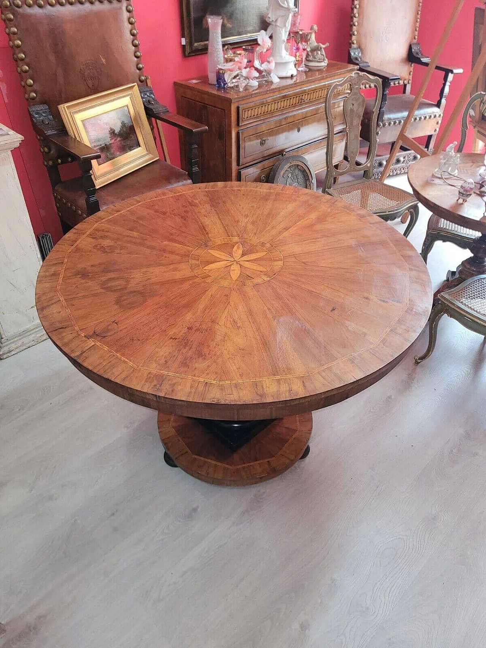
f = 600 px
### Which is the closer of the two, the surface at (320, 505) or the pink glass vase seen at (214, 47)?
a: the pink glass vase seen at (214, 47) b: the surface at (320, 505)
b

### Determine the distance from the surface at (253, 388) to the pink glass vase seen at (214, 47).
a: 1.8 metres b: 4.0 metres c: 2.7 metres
a

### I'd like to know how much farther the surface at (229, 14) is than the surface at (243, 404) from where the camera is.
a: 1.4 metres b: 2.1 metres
a

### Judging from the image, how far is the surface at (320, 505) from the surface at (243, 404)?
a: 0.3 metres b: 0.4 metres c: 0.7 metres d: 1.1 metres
c

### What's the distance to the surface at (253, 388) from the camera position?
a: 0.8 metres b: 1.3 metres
b

